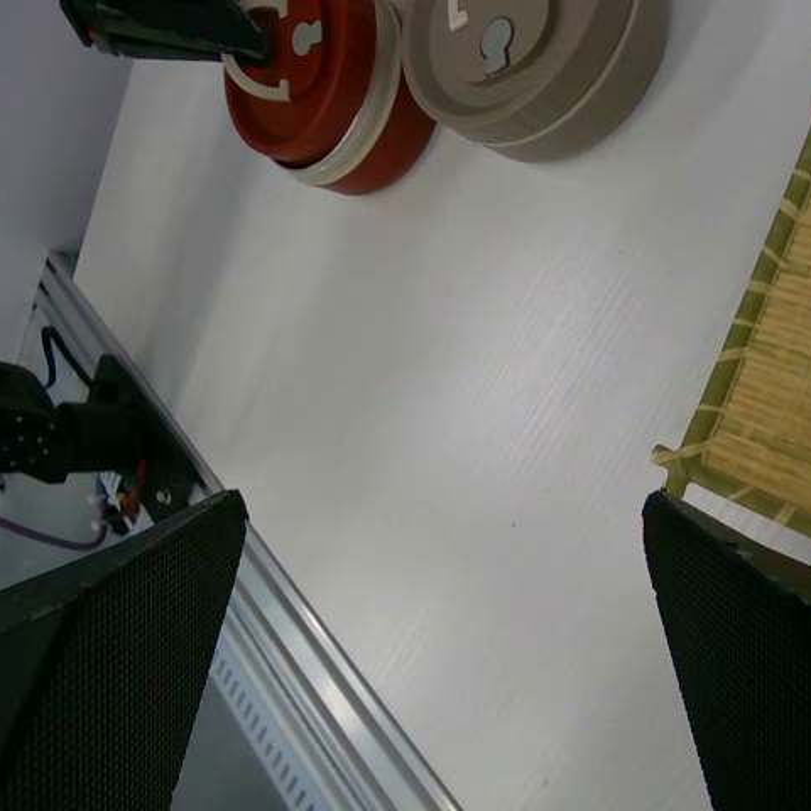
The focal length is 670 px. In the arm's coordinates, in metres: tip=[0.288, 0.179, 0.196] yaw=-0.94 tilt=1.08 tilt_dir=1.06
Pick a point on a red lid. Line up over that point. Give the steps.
Red lid: at (323, 41)
Spot straight below the gripper: (675, 479)
Error right in the image ~ -0.163 m
Error up in the image ~ 0.226 m
Image right, in the arm's axes = (cos(yaw), sin(yaw)) = (cos(-0.94), sin(-0.94)) = (0.590, -0.808)
Image up, in the arm's axes = (-sin(yaw), cos(yaw)) = (0.808, 0.590)
Move = error right * image right + error up * image up = -0.163 * (0.590, -0.808) + 0.226 * (0.808, 0.590) = (0.086, 0.265) m
Goal = tip + move = (0.288, 0.179) + (0.086, 0.265) = (0.374, 0.444) m
Length of the move = sqrt(0.086**2 + 0.265**2) = 0.279 m
Already lined up (within 0.02 m)? 0.279 >= 0.02, so no
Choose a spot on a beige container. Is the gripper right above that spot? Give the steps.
Beige container: at (533, 80)
Spot straight below the gripper: (675, 479)
Error right in the image ~ -0.047 m
Error up in the image ~ 0.170 m
Image right, in the arm's axes = (cos(yaw), sin(yaw)) = (cos(-0.94), sin(-0.94)) = (0.590, -0.808)
Image up, in the arm's axes = (-sin(yaw), cos(yaw)) = (0.808, 0.590)
Move = error right * image right + error up * image up = -0.047 * (0.590, -0.808) + 0.170 * (0.808, 0.590) = (0.110, 0.138) m
Goal = tip + move = (0.288, 0.179) + (0.110, 0.138) = (0.398, 0.317) m
Length of the move = sqrt(0.110**2 + 0.138**2) = 0.176 m
Lined up (within 0.02 m)? 0.176 >= 0.02, so no
